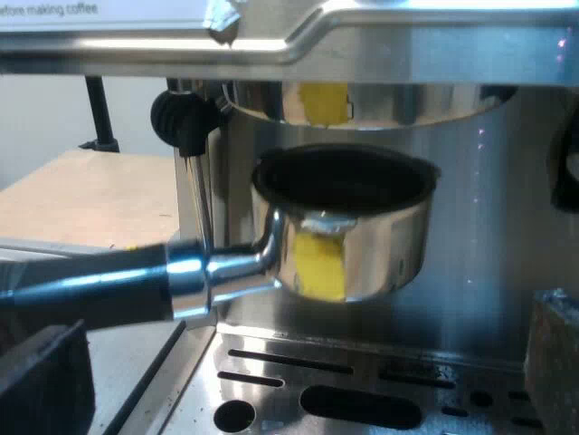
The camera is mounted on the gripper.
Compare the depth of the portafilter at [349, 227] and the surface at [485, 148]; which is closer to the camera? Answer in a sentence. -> Weighing the portafilter at [349, 227] against the surface at [485, 148] for camera distance, the nearer is the portafilter at [349, 227].
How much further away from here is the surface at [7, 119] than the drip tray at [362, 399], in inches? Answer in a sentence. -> Taking the drip tray at [362, 399] as the reference, the surface at [7, 119] is farther away by 37 inches.
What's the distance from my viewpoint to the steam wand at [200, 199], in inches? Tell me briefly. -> The steam wand at [200, 199] sits 11 inches from the camera.
